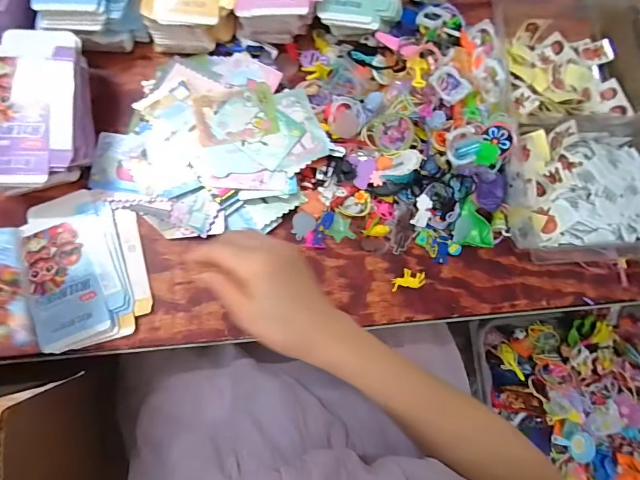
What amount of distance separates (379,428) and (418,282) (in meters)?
0.160

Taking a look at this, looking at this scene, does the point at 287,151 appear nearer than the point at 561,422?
Yes

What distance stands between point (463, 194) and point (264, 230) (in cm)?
23.7

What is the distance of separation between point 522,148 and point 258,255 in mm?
331

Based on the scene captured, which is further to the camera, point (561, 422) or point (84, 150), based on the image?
point (561, 422)

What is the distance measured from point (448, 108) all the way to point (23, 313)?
0.446 m

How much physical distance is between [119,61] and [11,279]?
0.275 m

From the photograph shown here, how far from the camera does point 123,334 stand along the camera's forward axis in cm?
36.5

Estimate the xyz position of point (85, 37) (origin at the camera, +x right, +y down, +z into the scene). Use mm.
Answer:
(-246, -212, 381)

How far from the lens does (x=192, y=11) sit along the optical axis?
392mm

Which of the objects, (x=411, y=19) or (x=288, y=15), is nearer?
(x=288, y=15)

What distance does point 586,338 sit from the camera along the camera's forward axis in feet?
2.099

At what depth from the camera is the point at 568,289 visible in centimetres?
45.1

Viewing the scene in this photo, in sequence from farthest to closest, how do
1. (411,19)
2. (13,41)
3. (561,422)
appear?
(561,422) > (411,19) > (13,41)

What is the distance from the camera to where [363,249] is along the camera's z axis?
42.1cm

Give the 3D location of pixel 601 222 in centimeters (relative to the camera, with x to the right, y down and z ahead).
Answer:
(31.8, -2.0, 41.7)

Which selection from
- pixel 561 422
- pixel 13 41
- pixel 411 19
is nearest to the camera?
pixel 13 41

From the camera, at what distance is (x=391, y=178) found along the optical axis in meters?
0.416

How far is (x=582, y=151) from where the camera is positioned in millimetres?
443

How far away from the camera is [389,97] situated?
1.401ft

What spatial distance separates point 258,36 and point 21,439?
0.551 m

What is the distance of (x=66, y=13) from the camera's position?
367mm

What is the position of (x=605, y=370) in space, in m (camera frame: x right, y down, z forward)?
(0.475, 0.217, 0.613)
